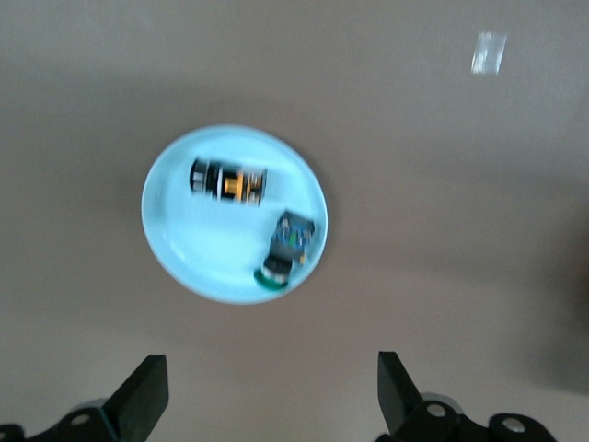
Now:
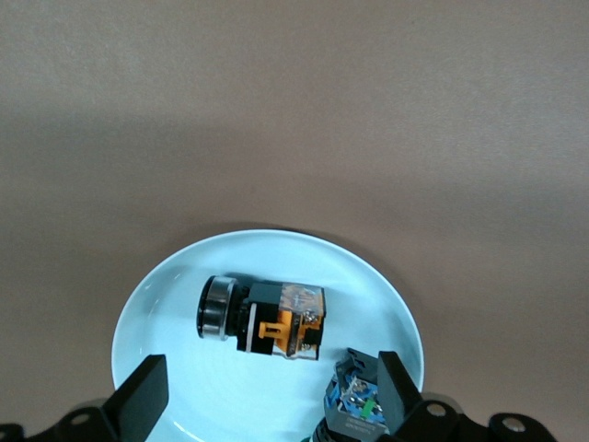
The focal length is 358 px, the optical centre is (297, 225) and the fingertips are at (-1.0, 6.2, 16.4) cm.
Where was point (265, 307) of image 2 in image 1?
[228, 174]
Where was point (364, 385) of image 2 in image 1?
[290, 226]
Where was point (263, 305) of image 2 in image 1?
[227, 173]
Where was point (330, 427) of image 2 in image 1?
[270, 252]
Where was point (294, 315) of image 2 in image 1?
[244, 177]
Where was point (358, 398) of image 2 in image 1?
[286, 234]
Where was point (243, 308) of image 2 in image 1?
[215, 173]
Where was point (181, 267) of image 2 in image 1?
[180, 153]
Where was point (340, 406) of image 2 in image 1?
[276, 240]
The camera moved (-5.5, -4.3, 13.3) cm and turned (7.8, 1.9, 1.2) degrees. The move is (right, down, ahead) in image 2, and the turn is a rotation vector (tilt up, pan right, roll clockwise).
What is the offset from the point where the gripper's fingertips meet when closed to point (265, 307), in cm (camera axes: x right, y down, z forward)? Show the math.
In image 1: (228, 174)
Lens distortion: small
Without the rotation = (228, 174) rotated by (-7.8, -1.9, -1.2) degrees = (216, 224)
Parallax in y = 224 - 307 = -83 px
Pixels from centre = 224 - 225 = -1 px
Depth = (focal length × move down - pixels from centre × move ahead) / parallax = (358 × (-4.3) - (-1) × 13.3) / (-83) = (-1539.4 - (-13.3)) / (-83) = -1526.1 / (-83) = 18.4 cm
Right of the camera = (x - centre x) × depth / focal length = (265 - 297) × 18.4 / 358 = -1.6 cm
Down from the camera = (y - centre y) × depth / focal length = (307 - 225) × 18.4 / 358 = 4.2 cm
Offset = (right, down, depth) - fingertips = (-1.6, 4.2, 18.4) - (-1.0, 6.2, 16.4) = (-0.6, -2.0, 2.0) cm
Between the fingers? no
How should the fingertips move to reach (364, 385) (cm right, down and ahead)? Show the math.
In image 1: (290, 226)
Lens distortion: small
Without the rotation = (290, 226) rotated by (-7.8, -1.9, -1.2) degrees = (279, 275)
Parallax in y = 275 - 385 = -110 px
Pixels from centre = 275 - 225 = 50 px
Depth = (focal length × move down - pixels from centre × move ahead) / parallax = (358 × (-4.3) - 50 × 13.3) / (-110) = (-1539.4 - 665) / (-110) = -2204.4 / (-110) = 20.0 cm
Right of the camera = (x - centre x) × depth / focal length = (364 - 297) × 20.0 / 358 = 3.7 cm
Down from the camera = (y - centre y) × depth / focal length = (385 - 225) × 20.0 / 358 = 8.9 cm
Offset = (right, down, depth) - fingertips = (3.7, 8.9, 20.0) - (-1.0, 6.2, 16.4) = (4.7, 2.7, 3.6) cm
Between the fingers? no
